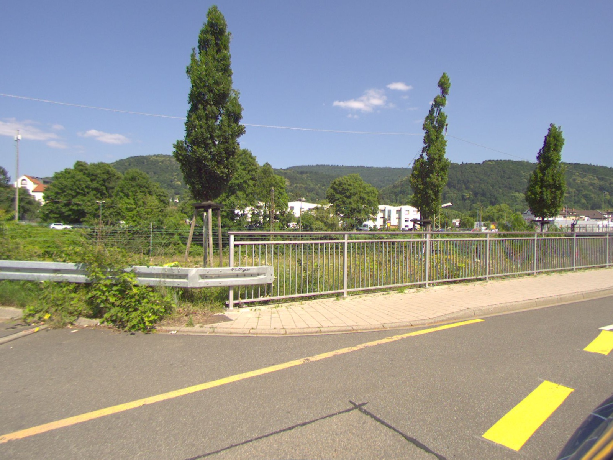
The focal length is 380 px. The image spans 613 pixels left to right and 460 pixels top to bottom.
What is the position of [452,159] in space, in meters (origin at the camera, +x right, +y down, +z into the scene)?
(4.57, -2.13, 12.02)

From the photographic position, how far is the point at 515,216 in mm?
15802

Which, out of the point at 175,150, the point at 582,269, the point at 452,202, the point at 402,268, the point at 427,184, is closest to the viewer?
the point at 175,150

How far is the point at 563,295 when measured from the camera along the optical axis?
27.4ft

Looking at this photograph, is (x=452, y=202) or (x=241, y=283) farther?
(x=452, y=202)

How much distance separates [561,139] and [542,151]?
2.74 ft

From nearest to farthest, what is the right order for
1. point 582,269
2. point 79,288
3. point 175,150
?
point 79,288, point 175,150, point 582,269

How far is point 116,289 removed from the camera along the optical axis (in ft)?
19.2

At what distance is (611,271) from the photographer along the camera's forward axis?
12.7 m

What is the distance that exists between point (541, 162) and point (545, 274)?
598 centimetres

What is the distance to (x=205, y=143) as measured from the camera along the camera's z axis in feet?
26.1

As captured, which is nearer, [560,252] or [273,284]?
[273,284]

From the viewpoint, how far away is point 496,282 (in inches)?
390

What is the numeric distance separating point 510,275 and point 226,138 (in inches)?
355

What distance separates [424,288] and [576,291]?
345 centimetres

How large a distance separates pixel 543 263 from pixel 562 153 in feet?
16.3

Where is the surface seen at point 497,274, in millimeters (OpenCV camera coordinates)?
(5268, 1180, 10638)

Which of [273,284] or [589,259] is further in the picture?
[589,259]

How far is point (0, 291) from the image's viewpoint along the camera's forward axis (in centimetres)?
584

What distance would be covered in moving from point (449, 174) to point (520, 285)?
4.27 m

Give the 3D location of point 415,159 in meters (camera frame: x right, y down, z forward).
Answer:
(3.52, -2.21, 12.43)

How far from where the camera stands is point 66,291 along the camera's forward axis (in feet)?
19.5

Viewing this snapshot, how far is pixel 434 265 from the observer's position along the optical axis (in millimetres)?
10546
